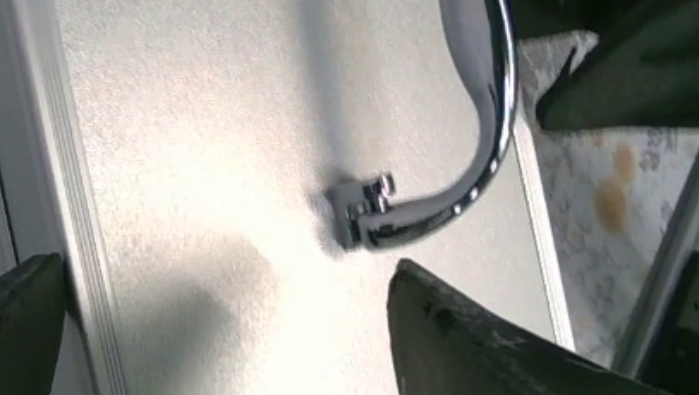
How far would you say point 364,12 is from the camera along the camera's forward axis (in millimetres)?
215

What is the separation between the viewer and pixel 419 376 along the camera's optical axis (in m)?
0.12

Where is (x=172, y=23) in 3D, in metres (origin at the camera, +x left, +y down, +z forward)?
(0.042, -0.042, 0.172)

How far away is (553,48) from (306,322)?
406 millimetres

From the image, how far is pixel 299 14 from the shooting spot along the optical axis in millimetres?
198

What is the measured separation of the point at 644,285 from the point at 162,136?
502mm

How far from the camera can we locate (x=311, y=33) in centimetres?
20.1

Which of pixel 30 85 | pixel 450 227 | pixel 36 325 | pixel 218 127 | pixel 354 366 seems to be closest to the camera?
pixel 36 325

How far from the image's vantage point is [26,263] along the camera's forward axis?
0.13 m

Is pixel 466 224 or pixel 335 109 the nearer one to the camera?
pixel 335 109

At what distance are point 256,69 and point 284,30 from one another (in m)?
0.01

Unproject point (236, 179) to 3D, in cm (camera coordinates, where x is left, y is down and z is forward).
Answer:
(2.8, -0.4, 18.0)

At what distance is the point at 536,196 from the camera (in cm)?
24.9

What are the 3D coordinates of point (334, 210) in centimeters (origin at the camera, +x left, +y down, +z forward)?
(0.5, 0.3, 20.0)

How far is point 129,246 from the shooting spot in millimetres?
159

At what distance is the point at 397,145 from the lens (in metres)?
0.22

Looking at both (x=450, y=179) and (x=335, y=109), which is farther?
(x=450, y=179)

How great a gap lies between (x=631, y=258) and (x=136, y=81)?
1.619 ft

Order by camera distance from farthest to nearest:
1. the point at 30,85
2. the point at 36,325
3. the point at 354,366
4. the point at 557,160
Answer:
the point at 557,160 → the point at 354,366 → the point at 30,85 → the point at 36,325

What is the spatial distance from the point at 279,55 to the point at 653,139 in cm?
49.7

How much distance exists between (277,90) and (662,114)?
5.15 inches

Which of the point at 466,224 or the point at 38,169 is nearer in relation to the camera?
the point at 38,169

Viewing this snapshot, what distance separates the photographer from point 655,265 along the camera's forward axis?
0.60 metres
